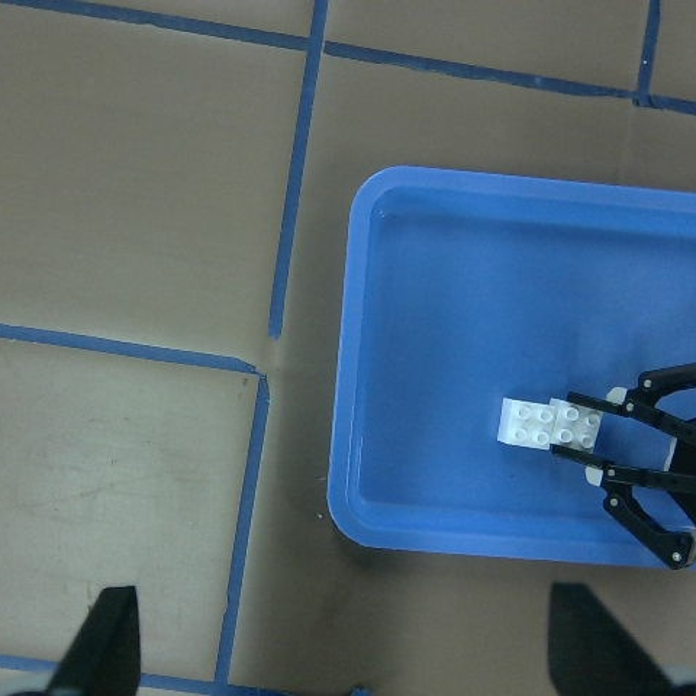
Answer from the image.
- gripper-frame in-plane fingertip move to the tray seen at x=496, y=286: 13.3 cm right / 6.6 cm up
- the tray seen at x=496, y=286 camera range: 49.6 cm
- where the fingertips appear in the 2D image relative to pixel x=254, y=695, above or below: above
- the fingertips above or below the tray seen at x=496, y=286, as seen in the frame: below
